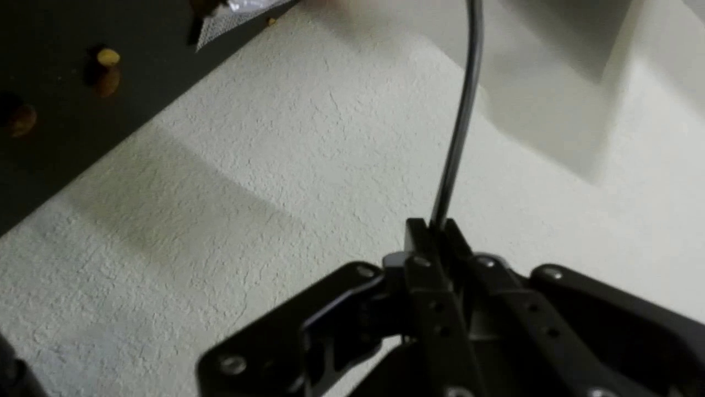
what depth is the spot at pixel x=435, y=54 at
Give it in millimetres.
roughly 504 millimetres
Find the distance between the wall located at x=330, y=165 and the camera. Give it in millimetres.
roughly 386 millimetres
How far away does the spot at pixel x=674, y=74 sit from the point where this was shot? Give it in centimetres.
roughly 76.5 centimetres
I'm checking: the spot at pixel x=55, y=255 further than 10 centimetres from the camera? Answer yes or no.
yes
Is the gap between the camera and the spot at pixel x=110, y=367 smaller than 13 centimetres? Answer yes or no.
no
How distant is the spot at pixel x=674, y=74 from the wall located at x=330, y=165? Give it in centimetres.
roughly 76.1 centimetres
